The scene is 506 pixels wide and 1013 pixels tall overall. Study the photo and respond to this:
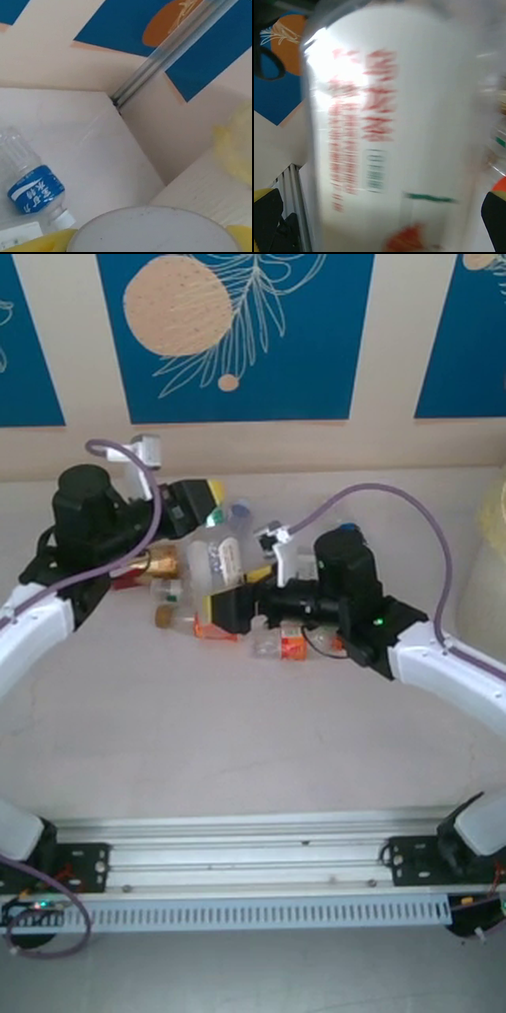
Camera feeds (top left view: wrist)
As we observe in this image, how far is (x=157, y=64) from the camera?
0.820 metres

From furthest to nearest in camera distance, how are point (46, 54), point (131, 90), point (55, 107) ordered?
point (131, 90)
point (55, 107)
point (46, 54)

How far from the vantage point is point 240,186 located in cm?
47.5

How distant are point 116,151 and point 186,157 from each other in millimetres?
192

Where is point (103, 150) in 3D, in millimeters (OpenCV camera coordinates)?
(-44, 48, 683)

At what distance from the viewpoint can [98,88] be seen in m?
0.813

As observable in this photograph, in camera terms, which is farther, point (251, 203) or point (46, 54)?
point (46, 54)

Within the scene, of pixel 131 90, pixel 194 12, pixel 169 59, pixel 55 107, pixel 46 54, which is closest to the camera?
pixel 46 54

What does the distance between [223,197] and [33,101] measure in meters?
0.374

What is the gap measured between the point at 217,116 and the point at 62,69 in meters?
0.354

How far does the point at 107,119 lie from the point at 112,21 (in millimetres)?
227

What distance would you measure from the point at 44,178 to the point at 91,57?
1.023ft

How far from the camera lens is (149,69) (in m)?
0.829

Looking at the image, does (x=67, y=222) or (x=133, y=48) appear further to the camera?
(x=133, y=48)

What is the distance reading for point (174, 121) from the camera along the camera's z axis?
821 millimetres

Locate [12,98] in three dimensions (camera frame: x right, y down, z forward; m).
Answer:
(-0.195, -0.047, 0.601)

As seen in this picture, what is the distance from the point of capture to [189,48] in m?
0.789

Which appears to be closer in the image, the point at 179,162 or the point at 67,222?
the point at 67,222

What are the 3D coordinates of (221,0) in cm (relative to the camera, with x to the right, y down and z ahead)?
(20.6, -27.2, 71.9)

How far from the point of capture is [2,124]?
548 mm

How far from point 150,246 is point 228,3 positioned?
29.31 inches

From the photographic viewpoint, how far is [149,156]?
2.840 feet

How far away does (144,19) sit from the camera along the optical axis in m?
0.667
